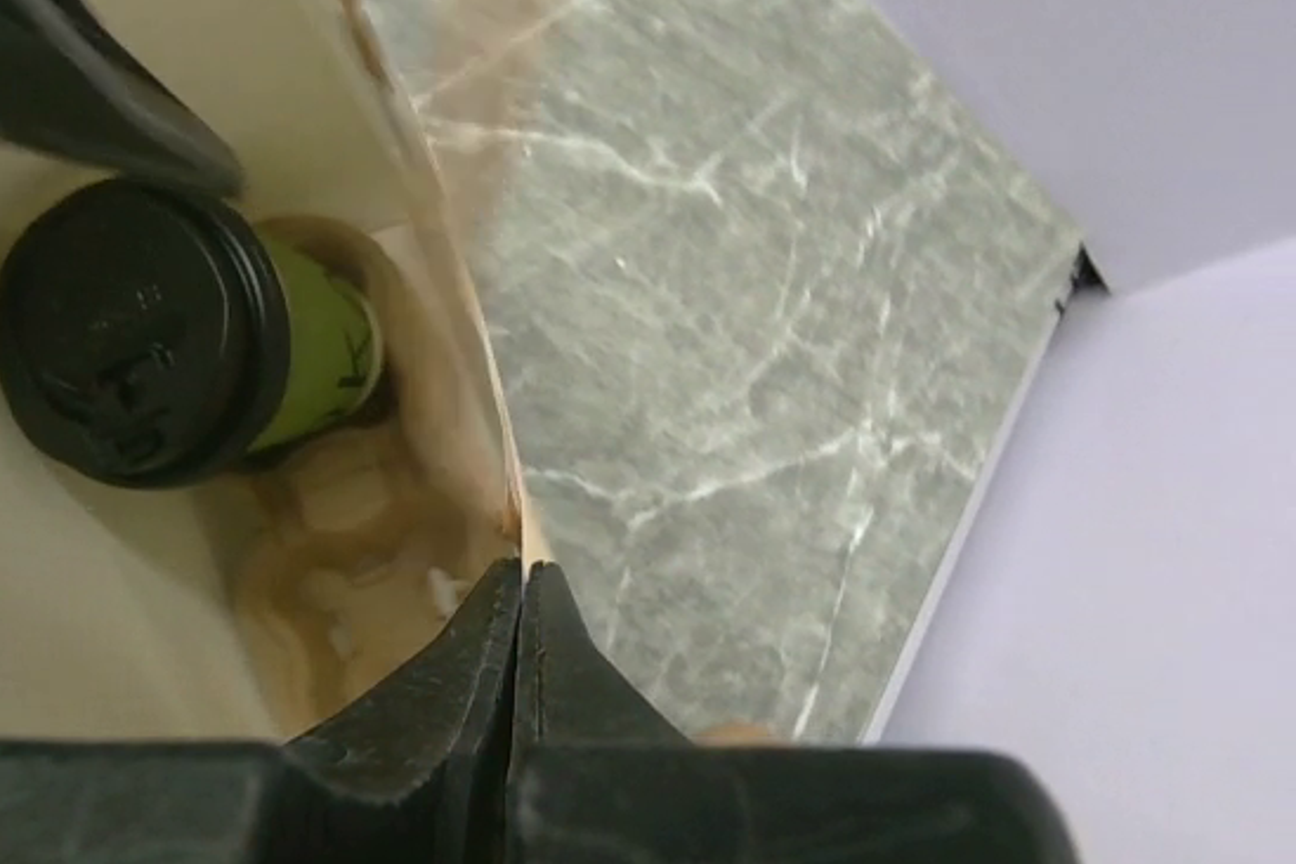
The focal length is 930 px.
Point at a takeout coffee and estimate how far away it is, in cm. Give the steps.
Pixel: (175, 343)
Endpoints: (95, 477), (252, 224)
Size in pixels = sqrt((252 - 95)^2 + (477 - 224)^2) = 298 px
Real size: about 8.6 cm
Depth = focal length * real size / size in pixels = 930 * 8.6 / 298 = 26.8 cm
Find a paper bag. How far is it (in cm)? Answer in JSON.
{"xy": [69, 591], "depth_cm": 28.8}
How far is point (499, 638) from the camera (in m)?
0.109
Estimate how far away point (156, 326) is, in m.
0.260
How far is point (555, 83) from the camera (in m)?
0.502
